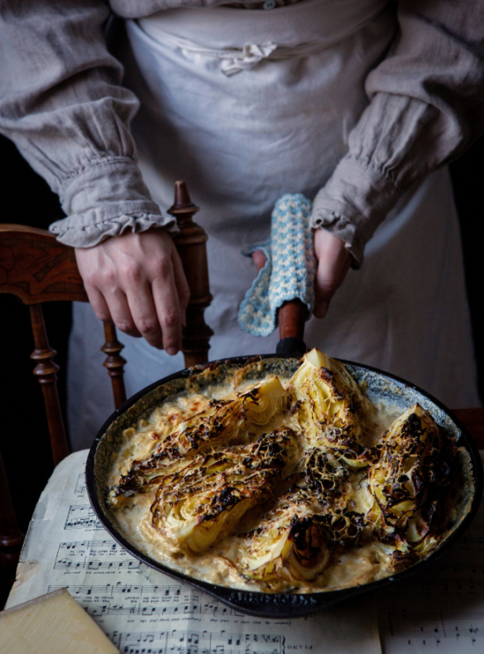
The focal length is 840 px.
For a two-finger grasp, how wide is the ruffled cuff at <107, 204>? 9.4 centimetres
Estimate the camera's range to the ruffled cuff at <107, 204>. 76.4 centimetres
